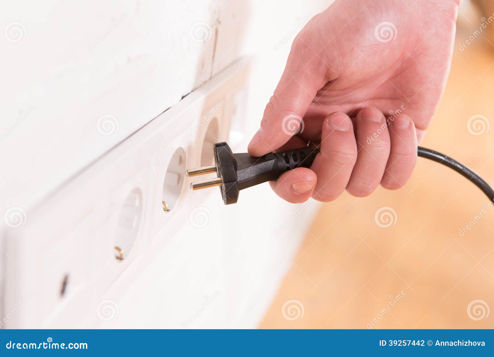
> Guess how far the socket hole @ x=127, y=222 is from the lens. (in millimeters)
~289 mm
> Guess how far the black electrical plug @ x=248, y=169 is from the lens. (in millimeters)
~303 mm
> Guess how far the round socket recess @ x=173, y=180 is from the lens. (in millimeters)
~329 mm
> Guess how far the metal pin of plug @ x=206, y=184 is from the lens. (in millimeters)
~293 mm
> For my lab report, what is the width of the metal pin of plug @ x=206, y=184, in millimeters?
~4 mm
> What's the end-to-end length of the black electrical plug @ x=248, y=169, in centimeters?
~7 cm
